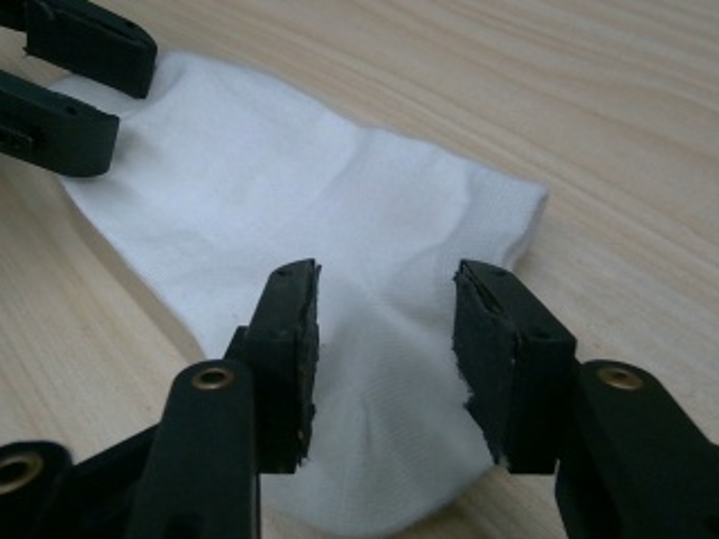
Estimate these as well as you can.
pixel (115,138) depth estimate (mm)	144
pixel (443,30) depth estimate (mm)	179
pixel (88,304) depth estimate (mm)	142
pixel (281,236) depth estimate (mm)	129
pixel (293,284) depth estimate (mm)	85
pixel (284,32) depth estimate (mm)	191
